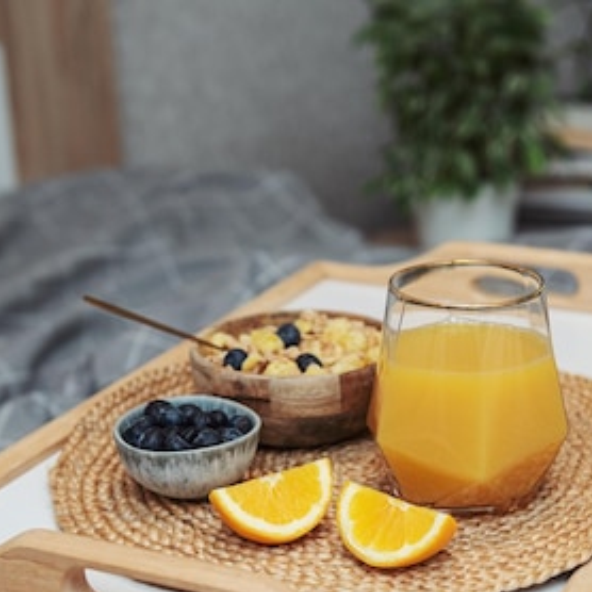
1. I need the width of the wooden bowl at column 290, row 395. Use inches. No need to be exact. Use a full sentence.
The physical width of the wooden bowl at column 290, row 395 comes out to 4 inches.
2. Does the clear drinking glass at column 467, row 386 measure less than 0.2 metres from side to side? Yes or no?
yes
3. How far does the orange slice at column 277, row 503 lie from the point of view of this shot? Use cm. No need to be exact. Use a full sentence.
The orange slice at column 277, row 503 has a depth from the camera of 113 centimetres.
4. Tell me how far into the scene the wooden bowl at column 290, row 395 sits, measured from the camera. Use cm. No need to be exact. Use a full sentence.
Looking through the camera, the wooden bowl at column 290, row 395 is about 121 centimetres away.
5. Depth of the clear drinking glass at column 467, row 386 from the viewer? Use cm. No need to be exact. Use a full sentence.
In this image, the depth of the clear drinking glass at column 467, row 386 is roughly 111 centimetres.
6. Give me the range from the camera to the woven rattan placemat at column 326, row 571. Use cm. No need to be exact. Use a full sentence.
The camera sees the woven rattan placemat at column 326, row 571 at a depth of 108 centimetres.
